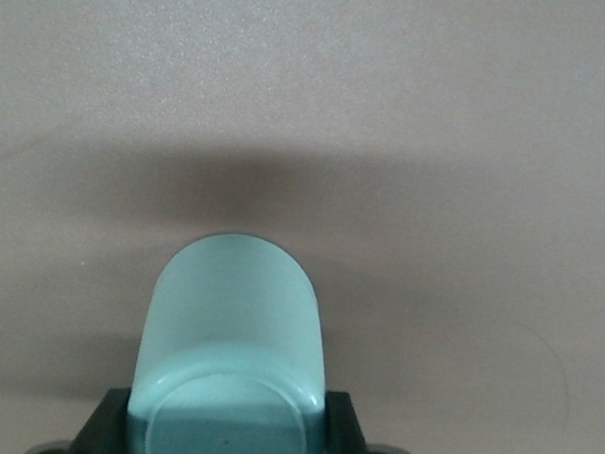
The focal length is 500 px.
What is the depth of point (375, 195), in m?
0.203
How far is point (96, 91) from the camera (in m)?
0.189
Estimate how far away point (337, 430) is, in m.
0.130
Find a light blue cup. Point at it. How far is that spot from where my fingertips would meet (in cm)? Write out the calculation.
Where the fingertips would meet: at (231, 417), depth ≈ 16.4 cm
Light blue cup: at (226, 427), depth ≈ 13.2 cm
Ahead = object depth - fingertip depth = 13.2 - 16.4 = -3.2 cm
Right of the fingertips ≈ 0.1 cm
Down from the fingertips ≈ -0.9 cm
Total distance = √(ahead² + right² + down²) = √((-3.2)² + 0.1² + (-0.9)²) = 3.3 cm
